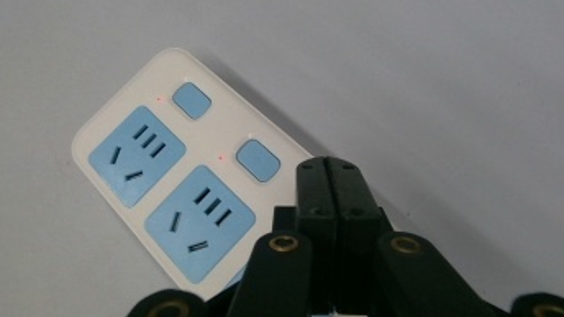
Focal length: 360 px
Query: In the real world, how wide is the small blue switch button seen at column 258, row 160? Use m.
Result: 0.012 m
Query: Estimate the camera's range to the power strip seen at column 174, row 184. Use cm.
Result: 14.4 cm
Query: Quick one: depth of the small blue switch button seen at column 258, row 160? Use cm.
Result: 14.1 cm
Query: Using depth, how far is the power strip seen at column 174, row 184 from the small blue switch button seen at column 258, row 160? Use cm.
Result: 3.5 cm
